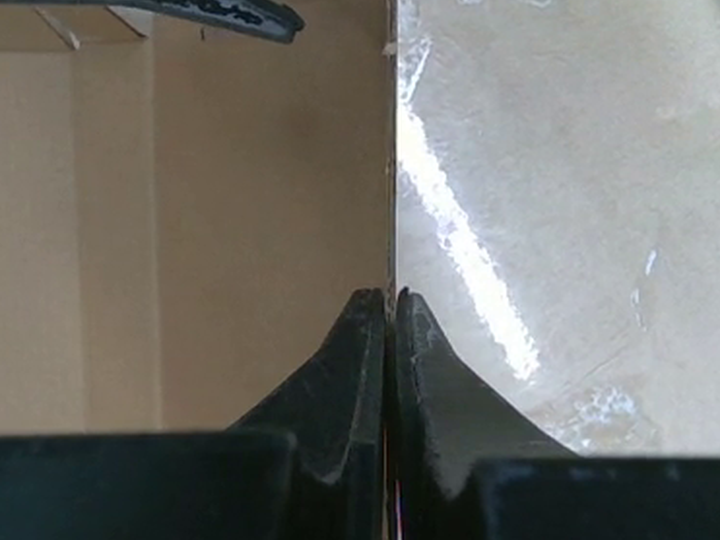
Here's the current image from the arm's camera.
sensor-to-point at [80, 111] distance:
257 millimetres
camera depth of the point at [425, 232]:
278 millimetres
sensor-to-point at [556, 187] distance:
278 millimetres
